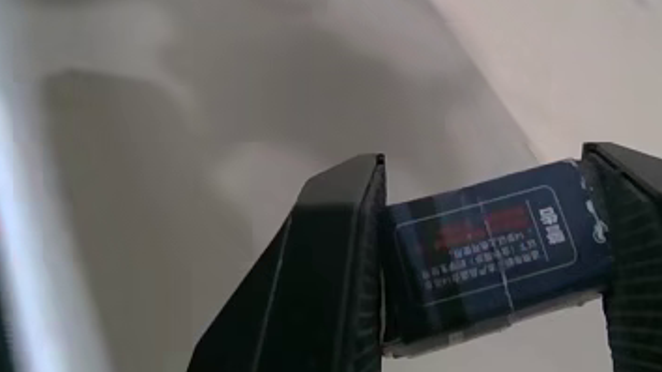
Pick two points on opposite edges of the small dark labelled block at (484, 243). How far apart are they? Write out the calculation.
Real size ≈ 1.7 cm
Opposite edges: (470, 188), (505, 325)
Apparent size = √((505 - 470)² + (325 - 188)²) = 141 px
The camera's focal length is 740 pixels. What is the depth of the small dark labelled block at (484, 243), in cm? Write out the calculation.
Depth = focal length · real size / apparent size = 740 · 1.7 / 141 = 8.9 cm
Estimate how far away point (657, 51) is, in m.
0.453
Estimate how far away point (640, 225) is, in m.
0.080
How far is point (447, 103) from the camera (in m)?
0.374
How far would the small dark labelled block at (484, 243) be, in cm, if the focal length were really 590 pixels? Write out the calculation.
Depth = focal length · real size / apparent size = 590 · 1.7 / 141 = 7.1 cm
